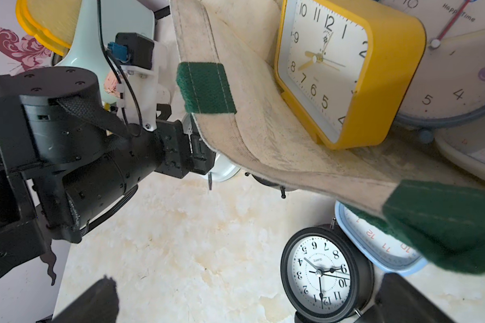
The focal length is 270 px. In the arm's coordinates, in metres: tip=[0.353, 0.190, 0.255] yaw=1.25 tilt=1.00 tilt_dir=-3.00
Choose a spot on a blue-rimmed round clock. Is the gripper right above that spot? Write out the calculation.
Blue-rimmed round clock: pixel (475, 6)
Going straight down, the gripper lands at: (385, 270)
Gap right in the image: about 0.112 m
Gap up in the image: about 0.180 m
Image right, in the arm's axes = (cos(yaw), sin(yaw)) = (cos(1.25), sin(1.25)) = (0.315, 0.949)
Image up, in the arm's axes = (-sin(yaw), cos(yaw)) = (-0.949, 0.315)
Move = gap right * image right + gap up * image up = 0.112 * (0.315, 0.949) + 0.180 * (-0.949, 0.315) = (-0.136, 0.163) m
Target = tip + move = (0.353, 0.190) + (-0.136, 0.163) = (0.217, 0.353) m
Length of the move = sqrt((-0.136)^2 + 0.163^2) = 0.212 m
Lined up (within 0.02 m)? 0.212 >= 0.02, so no
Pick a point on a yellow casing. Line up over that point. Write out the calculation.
Yellow casing: pixel (394, 29)
Going straight down, the gripper lands at: (385, 270)
Gap right in the image: about 0.058 m
Gap up in the image: about 0.139 m
Image right, in the arm's axes = (cos(yaw), sin(yaw)) = (cos(1.25), sin(1.25)) = (0.315, 0.949)
Image up, in the arm's axes = (-sin(yaw), cos(yaw)) = (-0.949, 0.315)
Move = gap right * image right + gap up * image up = 0.058 * (0.315, 0.949) + 0.139 * (-0.949, 0.315) = (-0.114, 0.099) m
Target = tip + move = (0.353, 0.190) + (-0.114, 0.099) = (0.239, 0.289) m
Length of the move = sqrt((-0.114)^2 + 0.099^2) = 0.151 m
Lined up to begin with (within 0.02 m)? 0.151 >= 0.02, so no
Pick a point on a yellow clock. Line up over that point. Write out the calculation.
Yellow clock: pixel (351, 46)
Going straight down, the gripper lands at: (385, 270)
Gap right in the image: about 0.030 m, ignoring height (the point only appears left of the landing spot because of the viewpoint)
Gap up in the image: about 0.143 m
Image right, in the arm's axes = (cos(yaw), sin(yaw)) = (cos(1.25), sin(1.25)) = (0.315, 0.949)
Image up, in the arm's axes = (-sin(yaw), cos(yaw)) = (-0.949, 0.315)
Move = gap right * image right + gap up * image up = 0.030 * (0.315, 0.949) + 0.143 * (-0.949, 0.315) = (-0.126, 0.074) m
Target = tip + move = (0.353, 0.190) + (-0.126, 0.074) = (0.227, 0.264) m
Length of the move = sqrt((-0.126)^2 + 0.074^2) = 0.146 m
Lined up to begin with (within 0.02 m)? 0.146 >= 0.02, so no
